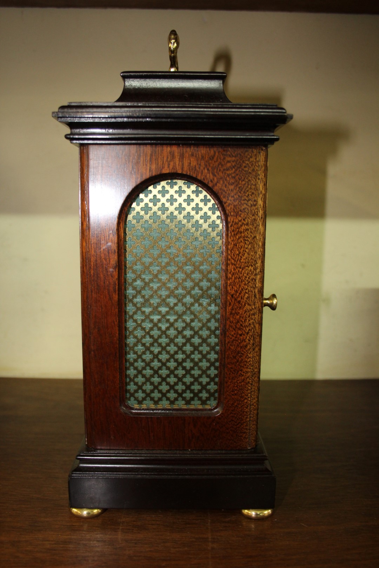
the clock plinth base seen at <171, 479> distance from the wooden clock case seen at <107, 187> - 20 centimetres
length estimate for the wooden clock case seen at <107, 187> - 29 centimetres
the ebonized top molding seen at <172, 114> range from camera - 47 centimetres
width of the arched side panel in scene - 7 centimetres
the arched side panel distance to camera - 51 centimetres
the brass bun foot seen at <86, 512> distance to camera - 50 centimetres
